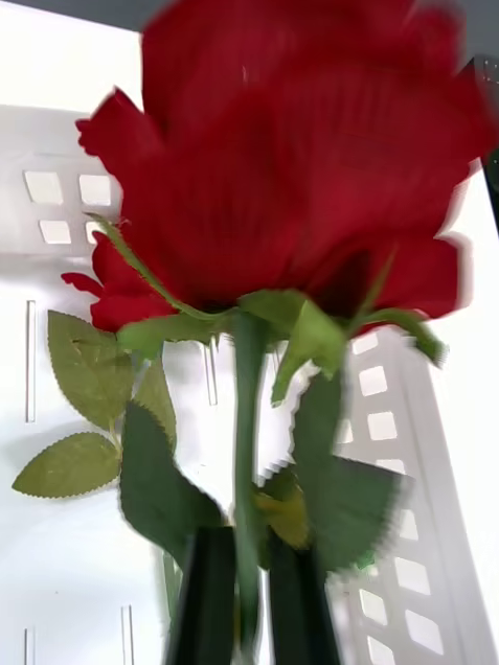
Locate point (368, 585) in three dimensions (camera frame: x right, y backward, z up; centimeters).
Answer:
(7.0, -24.0, -14.8)

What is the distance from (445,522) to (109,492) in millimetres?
177

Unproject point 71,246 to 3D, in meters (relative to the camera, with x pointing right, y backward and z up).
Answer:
(-0.110, -0.252, 0.053)

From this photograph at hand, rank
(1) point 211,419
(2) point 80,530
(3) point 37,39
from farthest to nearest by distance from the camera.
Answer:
(3) point 37,39 → (1) point 211,419 → (2) point 80,530

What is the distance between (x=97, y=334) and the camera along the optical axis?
0.24 meters

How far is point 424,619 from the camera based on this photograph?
0.691 feet

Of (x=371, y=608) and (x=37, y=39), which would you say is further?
(x=37, y=39)

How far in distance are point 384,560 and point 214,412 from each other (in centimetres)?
13.0

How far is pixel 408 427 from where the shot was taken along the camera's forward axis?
0.717 feet

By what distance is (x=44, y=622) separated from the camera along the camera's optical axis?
0.676 feet

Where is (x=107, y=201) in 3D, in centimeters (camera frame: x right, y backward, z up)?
(-7.9, -22.6, 7.3)

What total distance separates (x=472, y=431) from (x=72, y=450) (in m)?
0.29

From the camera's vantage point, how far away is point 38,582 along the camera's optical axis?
21.0cm

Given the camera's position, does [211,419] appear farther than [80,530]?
Yes

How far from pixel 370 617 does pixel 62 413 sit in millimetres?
215

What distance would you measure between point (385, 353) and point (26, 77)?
0.32m

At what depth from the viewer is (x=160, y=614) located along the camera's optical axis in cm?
22.2

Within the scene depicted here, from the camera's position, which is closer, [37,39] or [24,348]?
[24,348]

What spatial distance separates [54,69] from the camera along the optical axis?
0.31m

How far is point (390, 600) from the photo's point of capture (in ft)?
0.75

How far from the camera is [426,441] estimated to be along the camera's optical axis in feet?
0.68

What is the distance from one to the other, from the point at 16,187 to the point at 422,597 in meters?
0.30

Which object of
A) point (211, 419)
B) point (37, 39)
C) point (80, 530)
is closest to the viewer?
point (80, 530)
